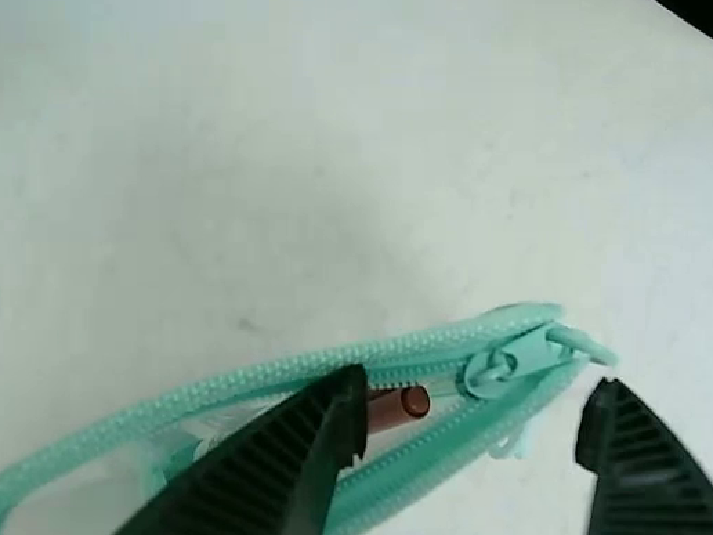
(1) Find the depth of the point at (536, 224). In m, please. Just the number.
Solution: 0.363
(2) Which is at less depth: the point at (272, 310) or the point at (654, 85)?
Solution: point at (272, 310)
(3) Range to the point at (151, 13) (m)? Just the number.
Solution: 0.386
(4) Where along the depth axis is the point at (116, 250), counting from the camera (m)? Just the number.
Solution: 0.341
(5) How far is the point at (487, 108) from me, looking through this camera (m)? Just the number.
Solution: 0.384
(6) Depth of the point at (673, 423) from the viewer (m)? Just the number.
Solution: 0.333
